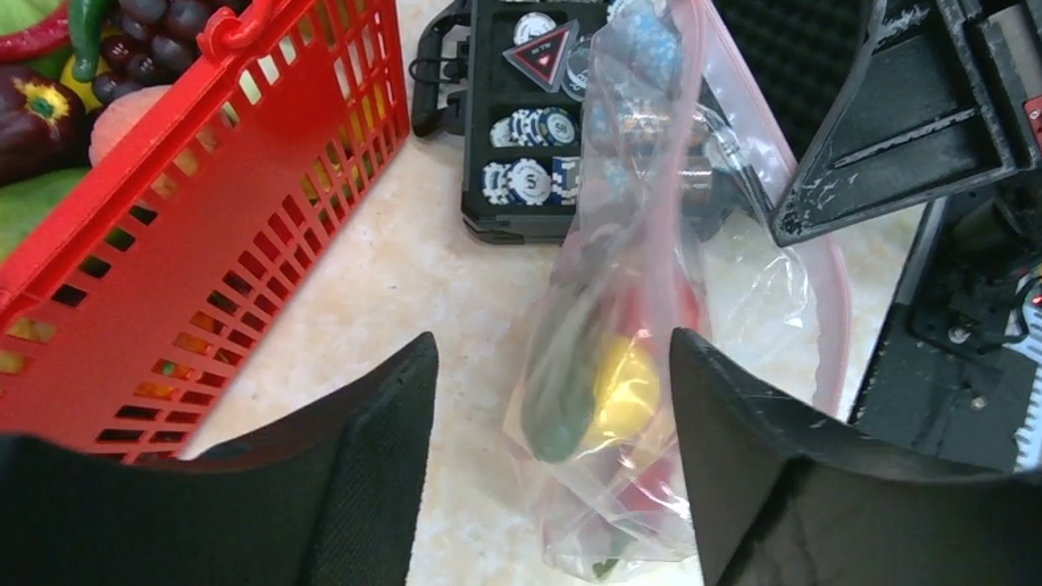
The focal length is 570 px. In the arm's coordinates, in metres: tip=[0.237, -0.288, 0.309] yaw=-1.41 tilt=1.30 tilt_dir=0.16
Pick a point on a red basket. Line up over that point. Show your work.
Red basket: at (141, 294)
Going straight down, the gripper lands at: (558, 463)
Error right in the picture ~ -0.212 m
Error up in the picture ~ 0.063 m
Picture right, in the arm's axes = (cos(yaw), sin(yaw)) = (cos(-1.41), sin(-1.41)) = (0.160, -0.987)
Picture up, in the arm's axes = (-sin(yaw), cos(yaw)) = (0.987, 0.160)
Move = error right * picture right + error up * picture up = -0.212 * (0.160, -0.987) + 0.063 * (0.987, 0.160) = (0.028, 0.219) m
Goal = tip + move = (0.237, -0.288) + (0.028, 0.219) = (0.265, -0.069) m
Distance to move = sqrt(0.028**2 + 0.219**2) = 0.221 m
Lined up already (within 0.02 m)? 0.221 >= 0.02, so no
